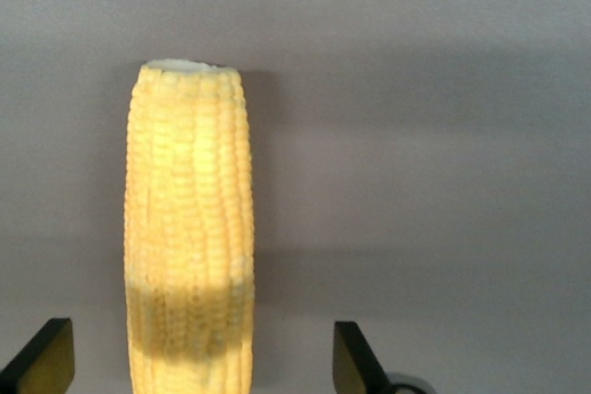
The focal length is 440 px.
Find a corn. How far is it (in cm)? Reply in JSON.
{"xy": [189, 213], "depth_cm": 13.7}
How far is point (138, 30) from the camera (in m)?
0.169
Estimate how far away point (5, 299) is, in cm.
21.2
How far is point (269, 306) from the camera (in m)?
0.205
